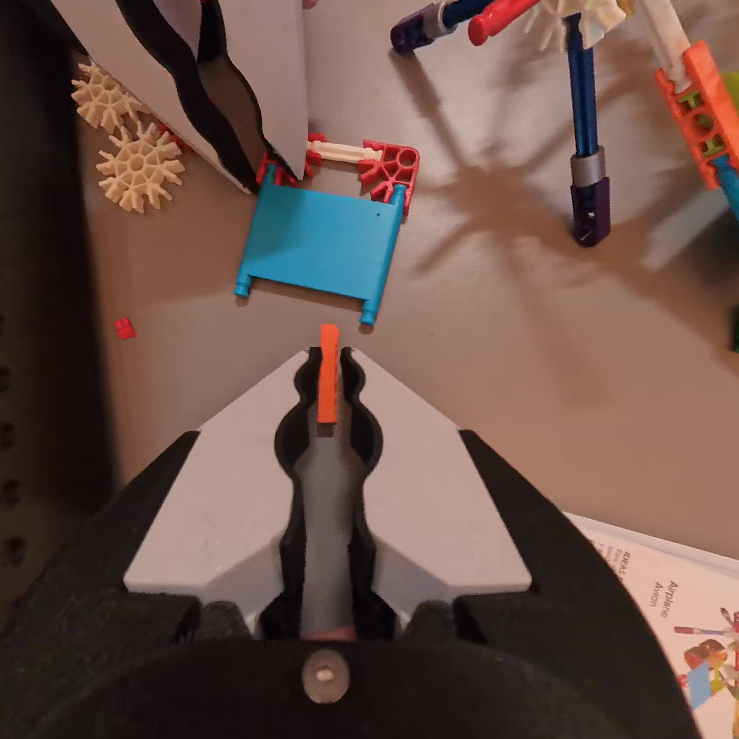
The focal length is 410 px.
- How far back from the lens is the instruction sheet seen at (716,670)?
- 5.1 inches
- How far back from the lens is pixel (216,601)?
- 2.2 inches
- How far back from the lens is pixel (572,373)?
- 6.3 inches
